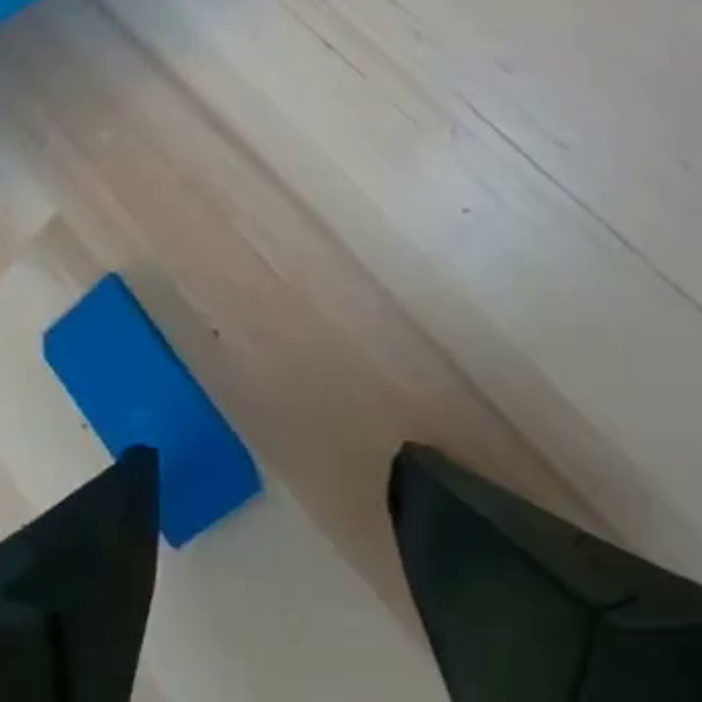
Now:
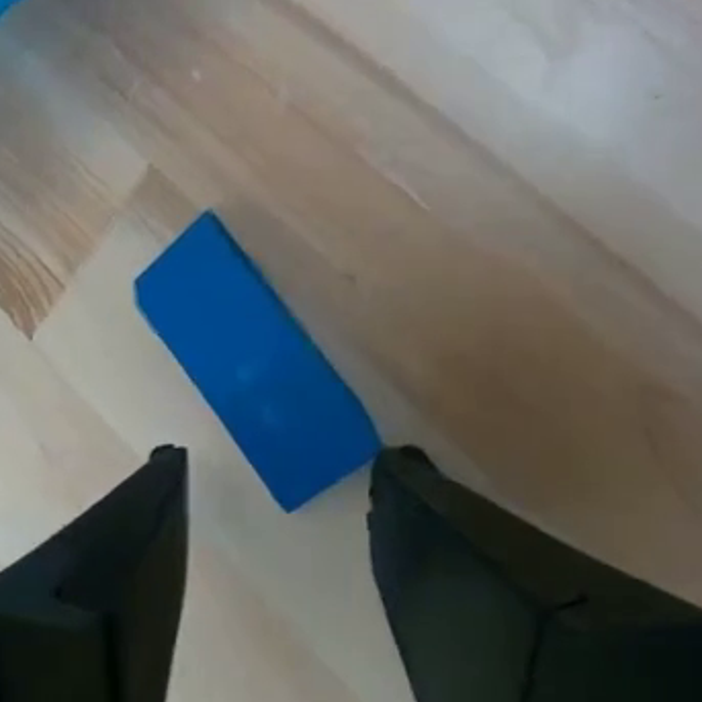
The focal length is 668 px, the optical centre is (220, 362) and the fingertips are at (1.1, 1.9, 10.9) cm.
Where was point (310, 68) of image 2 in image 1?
[200, 150]
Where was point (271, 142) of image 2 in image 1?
[164, 210]
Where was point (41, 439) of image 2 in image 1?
out of view
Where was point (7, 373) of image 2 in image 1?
out of view
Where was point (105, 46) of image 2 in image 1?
[27, 99]
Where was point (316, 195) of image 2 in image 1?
[199, 261]
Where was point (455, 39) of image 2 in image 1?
[319, 146]
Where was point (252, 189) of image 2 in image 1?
[146, 249]
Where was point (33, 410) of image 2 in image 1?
out of view
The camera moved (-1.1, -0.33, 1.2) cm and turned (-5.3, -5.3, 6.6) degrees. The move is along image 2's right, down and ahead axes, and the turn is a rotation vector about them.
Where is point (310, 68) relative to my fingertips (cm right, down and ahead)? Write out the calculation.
Match in image 1: (200, 150)
Lens distortion: small
Without the rotation = (200, 150) rotated by (5.3, 5.3, -6.6) degrees = (233, 80)
Parallax in x = 233 − 310 = -77 px
Pixels from centre = 233 − 220 = 13 px
Depth = (focal length × move right − pixels from centre × move ahead) ÷ parallax = (668 × (-1.1) − 13 × 1.2) ÷ (-77) = (-734.8 − 15.6) ÷ (-77) = -750.4 ÷ (-77) = 9.7 cm
Right of the camera = (x − centre x) × depth ÷ focal length = (310 − 220) × 9.7 ÷ 668 = 1.3 cm
Down from the camera = (y − centre y) × depth ÷ focal length = (68 − 362) × 9.7 ÷ 668 = -4.3 cm
From the fingertips = (right, down, depth) − fingertips = (1.3, -4.3, 9.7) − (1.1, 1.9, 10.9) = (0.2, -6.2, -1.2) cm
Is that point where the fingertips would close? no
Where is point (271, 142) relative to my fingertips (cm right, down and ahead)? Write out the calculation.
Match in image 1: (164, 210)
Lens distortion: small
Without the rotation = (164, 210) rotated by (5.3, 5.3, -6.6) degrees = (204, 149)
Parallax in x = 204 − 271 = -67 px
Pixels from centre = 204 − 220 = -16 px
Depth = (focal length × move right − pixels from centre × move ahead) ÷ parallax = (668 × (-1.1) − (-16) × 1.2) ÷ (-67) = (-734.8 − (-19.2)) ÷ (-67) = -715.6 ÷ (-67) = 10.7 cm
Right of the camera = (x − centre x) × depth ÷ focal length = (271 − 220) × 10.7 ÷ 668 = 0.8 cm
Down from the camera = (y − centre y) × depth ÷ focal length = (142 − 362) × 10.7 ÷ 668 = -3.5 cm
From the fingertips = (right, down, depth) − fingertips = (0.8, -3.5, 10.7) − (1.1, 1.9, 10.9) = (-0.3, -5.4, -0.2) cm
Is that point where the fingertips would close? no
